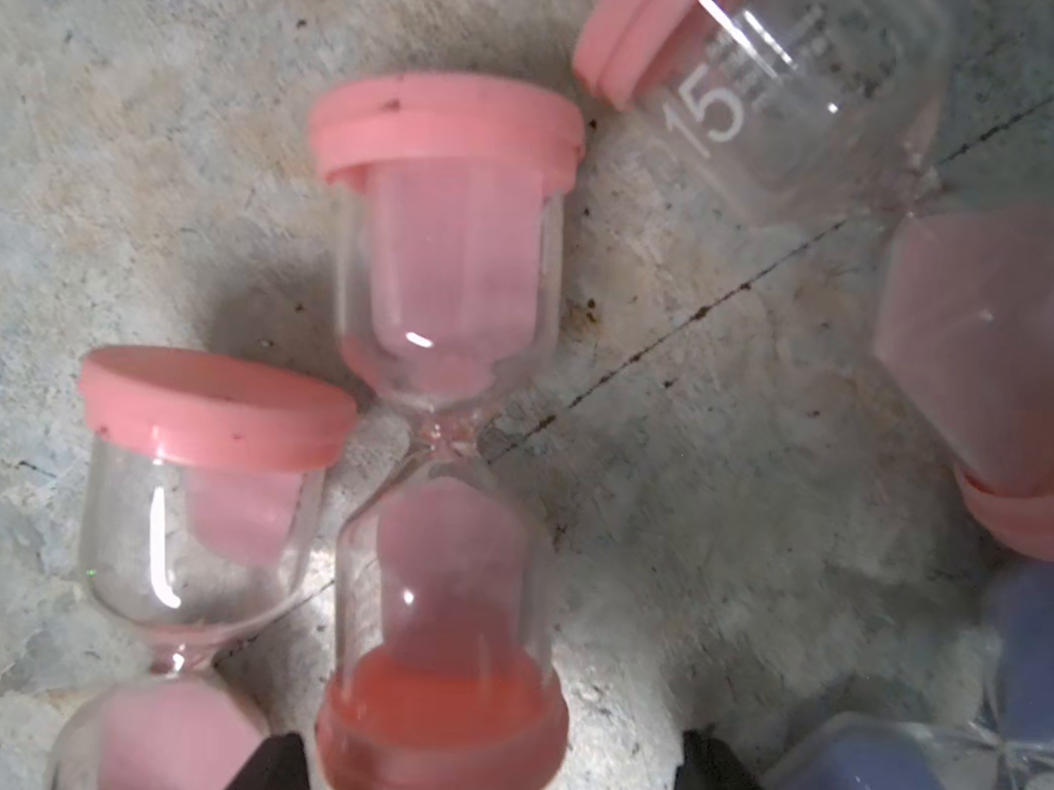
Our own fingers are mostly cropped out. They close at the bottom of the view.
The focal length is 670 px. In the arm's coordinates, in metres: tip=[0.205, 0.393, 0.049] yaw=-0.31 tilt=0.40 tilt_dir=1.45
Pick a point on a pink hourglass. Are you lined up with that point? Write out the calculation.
Pink hourglass: pixel (449, 270)
Going straight down, the gripper lands at: (488, 778)
Error right in the picture ≈ -0.007 m
Error up in the picture ≈ 0.067 m
Picture right, in the arm's axes = (cos(yaw), sin(yaw)) = (cos(-0.31), sin(-0.31)) = (0.952, -0.305)
Picture up, in the arm's axes = (-sin(yaw), cos(yaw)) = (0.305, 0.952)
Move = error right · picture right + error up · picture up = -0.007 · (0.952, -0.305) + 0.067 · (0.305, 0.952) = (0.014, 0.066) m
New position = tip + move = (0.205, 0.393) + (0.014, 0.066) = (0.219, 0.459) m
Length of the move = √(0.014² + 0.066²) = 0.067 m
Lined up (within 0.02 m)? 0.067 ≥ 0.02, so no
